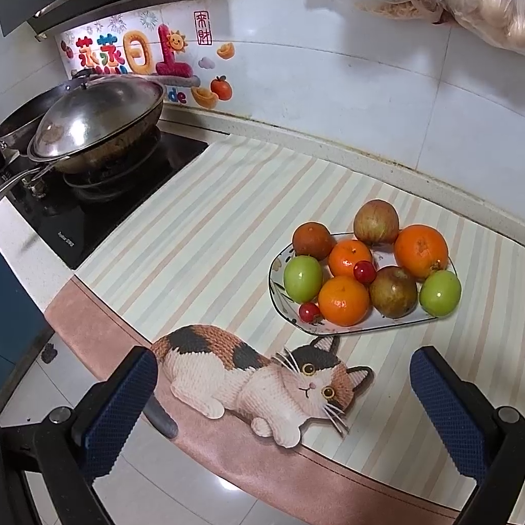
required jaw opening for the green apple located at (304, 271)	4.9 centimetres
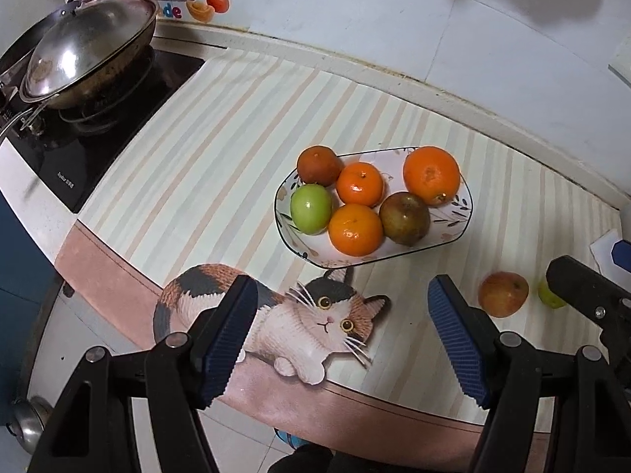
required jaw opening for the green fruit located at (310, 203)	5.0 centimetres
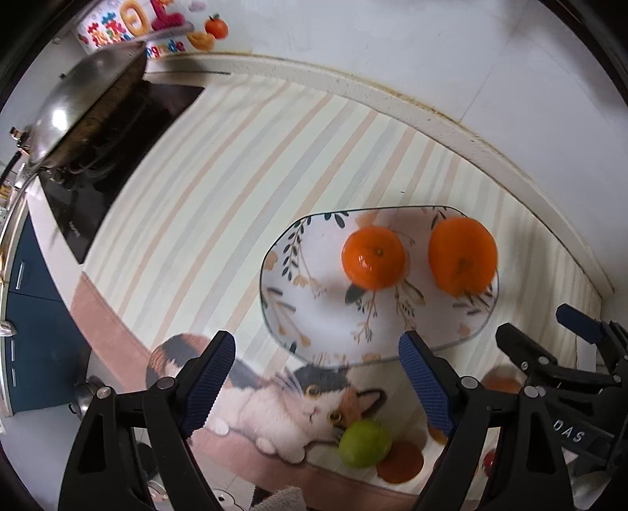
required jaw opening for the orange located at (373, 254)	6.1 centimetres
